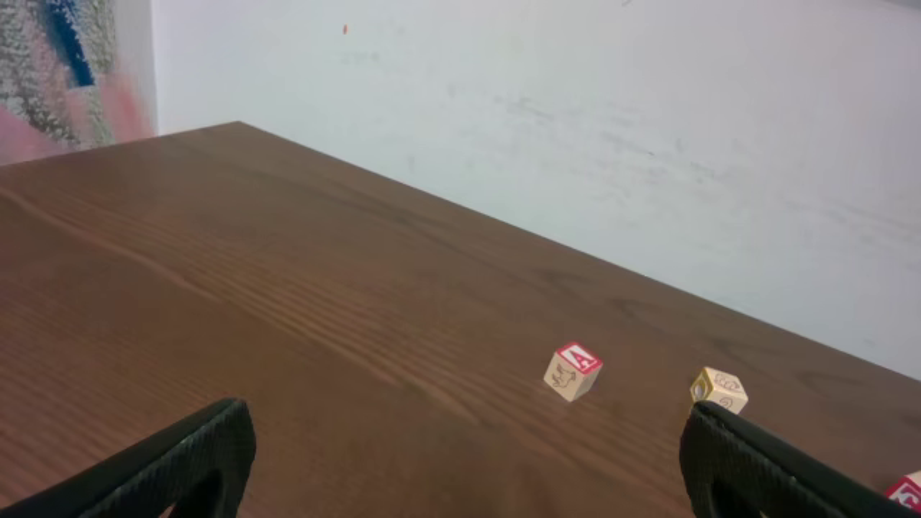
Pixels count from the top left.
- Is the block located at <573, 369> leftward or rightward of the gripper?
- right
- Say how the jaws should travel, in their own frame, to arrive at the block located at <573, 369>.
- right by 0.085 m, down by 0.164 m, forward by 0.218 m
